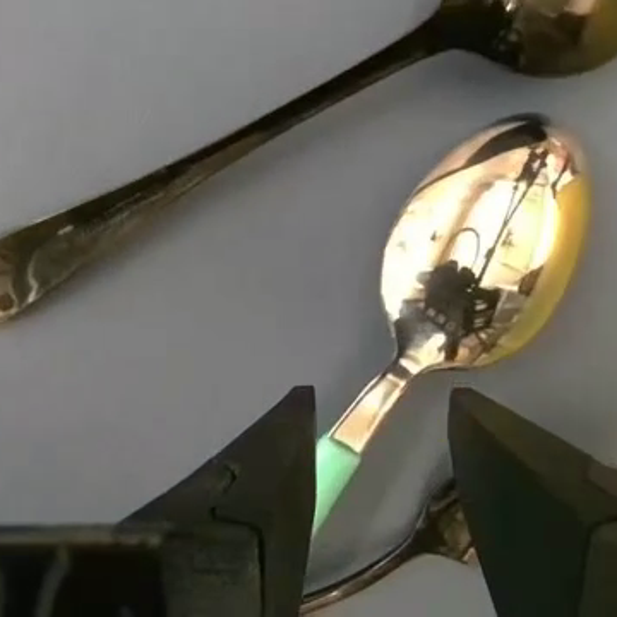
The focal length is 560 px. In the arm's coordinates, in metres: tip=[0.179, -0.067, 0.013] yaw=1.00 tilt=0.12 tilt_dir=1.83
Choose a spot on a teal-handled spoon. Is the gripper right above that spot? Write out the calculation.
Teal-handled spoon: pixel (470, 293)
Spot straight below the gripper: (370, 368)
Error right in the image ≈ 0.019 m
Error up in the image ≈ 0.020 m
Image right, in the arm's axes = (cos(yaw), sin(yaw)) = (cos(1.00), sin(1.00)) = (0.540, 0.841)
Image up, in the arm's axes = (-sin(yaw), cos(yaw)) = (-0.841, 0.540)
Move = error right * image right + error up * image up = 0.019 * (0.540, 0.841) + 0.020 * (-0.841, 0.540) = (-0.007, 0.027) m
Target = tip + move = (0.179, -0.067) + (-0.007, 0.027) = (0.172, -0.040) m
Length of the move = sqrt((-0.007)^2 + 0.027^2) = 0.028 m
Lined up (within 0.02 m)? 0.028 >= 0.02, so no
